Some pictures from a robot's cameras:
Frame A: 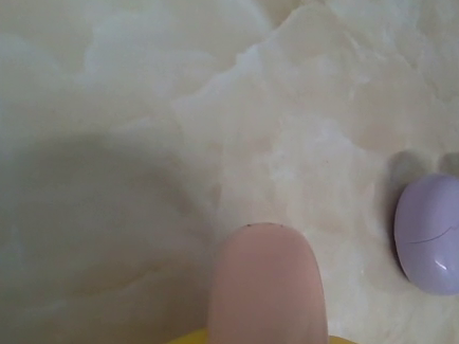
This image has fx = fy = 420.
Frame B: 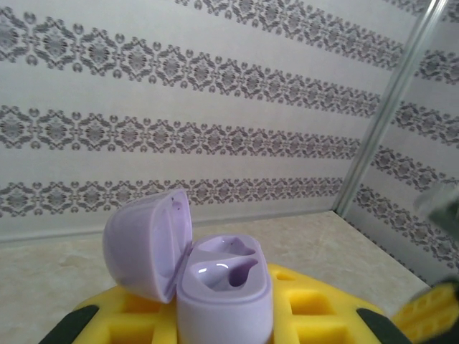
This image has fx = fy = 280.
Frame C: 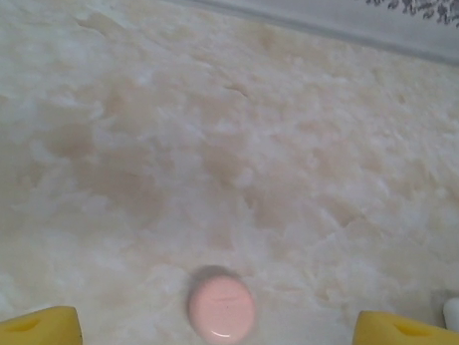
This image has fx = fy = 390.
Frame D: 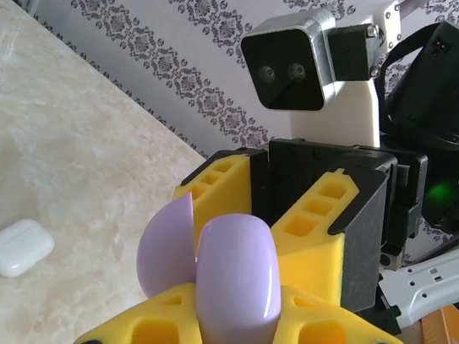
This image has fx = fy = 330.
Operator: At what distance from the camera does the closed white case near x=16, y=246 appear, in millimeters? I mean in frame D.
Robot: About 309mm.
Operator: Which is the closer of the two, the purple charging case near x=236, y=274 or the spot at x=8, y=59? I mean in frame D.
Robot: the purple charging case near x=236, y=274
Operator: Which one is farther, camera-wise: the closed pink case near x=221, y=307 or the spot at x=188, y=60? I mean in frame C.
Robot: The spot at x=188, y=60.
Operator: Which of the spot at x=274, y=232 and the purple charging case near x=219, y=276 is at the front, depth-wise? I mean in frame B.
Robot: The purple charging case near x=219, y=276, by the look of it.
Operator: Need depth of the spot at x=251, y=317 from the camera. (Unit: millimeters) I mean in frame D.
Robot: Somewhere near 67mm.
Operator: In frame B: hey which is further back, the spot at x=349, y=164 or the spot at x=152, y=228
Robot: My answer is the spot at x=349, y=164.
